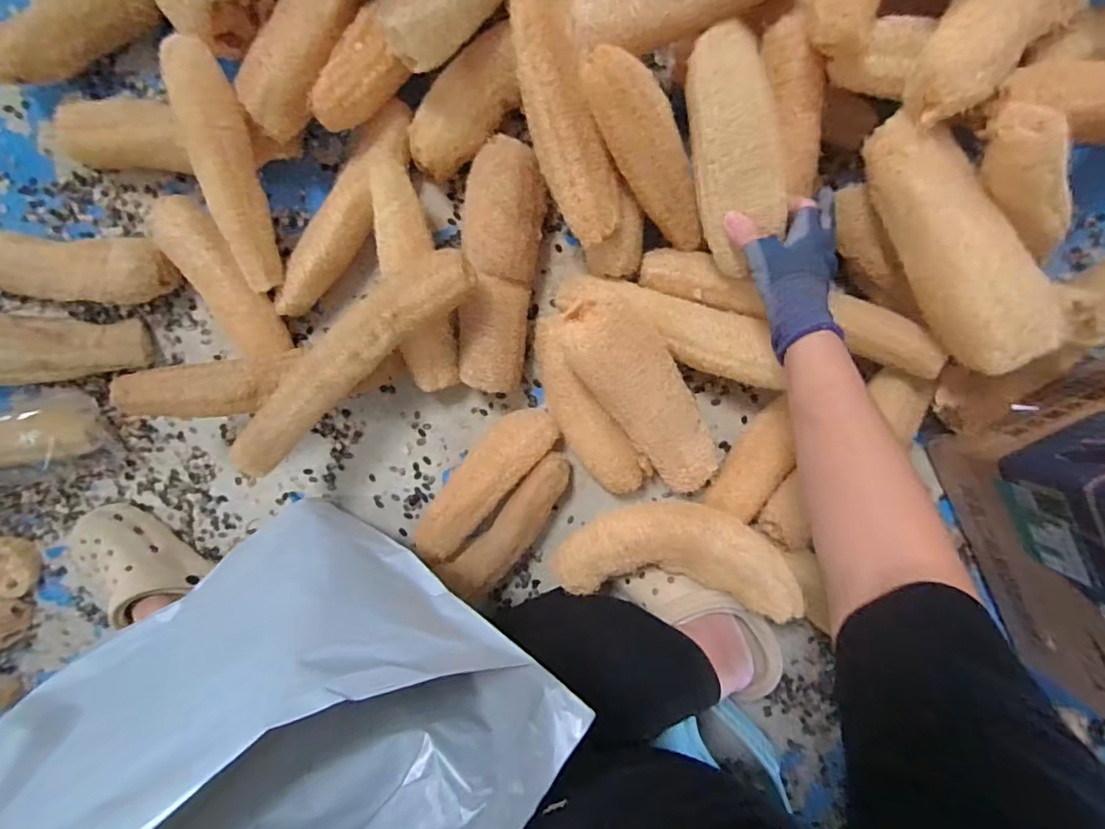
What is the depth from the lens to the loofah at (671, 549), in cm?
58.8
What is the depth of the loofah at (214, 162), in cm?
55.2
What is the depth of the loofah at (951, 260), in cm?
47.5
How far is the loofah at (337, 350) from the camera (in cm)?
54.3
